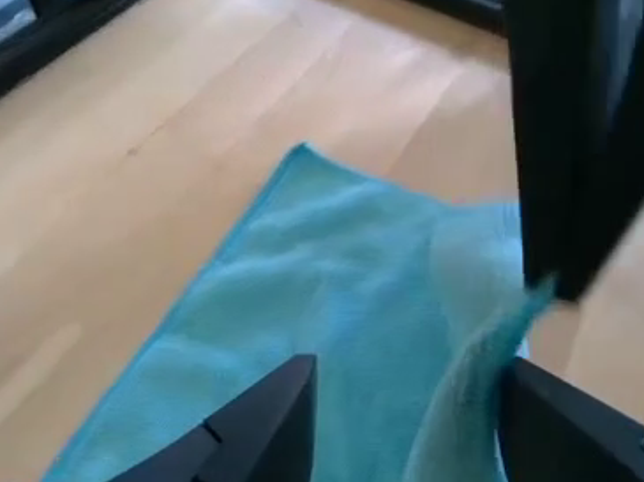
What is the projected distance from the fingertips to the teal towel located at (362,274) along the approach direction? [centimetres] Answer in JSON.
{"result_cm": 20.0}

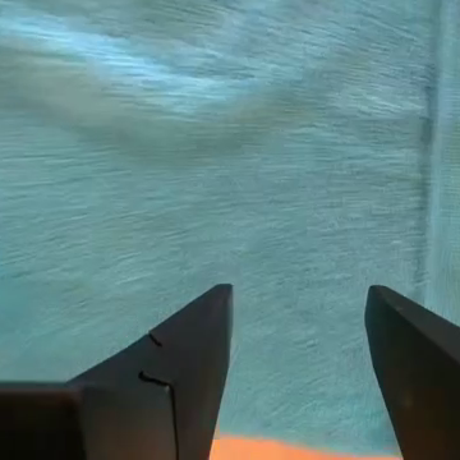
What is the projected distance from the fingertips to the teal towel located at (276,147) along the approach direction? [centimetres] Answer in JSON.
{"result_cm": 7.7}

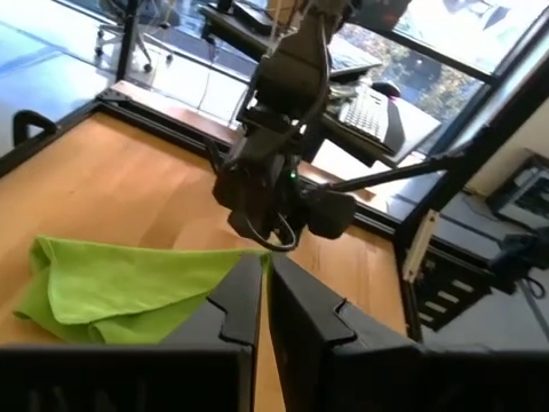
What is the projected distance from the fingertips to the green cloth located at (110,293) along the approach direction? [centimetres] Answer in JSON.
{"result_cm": 32.7}

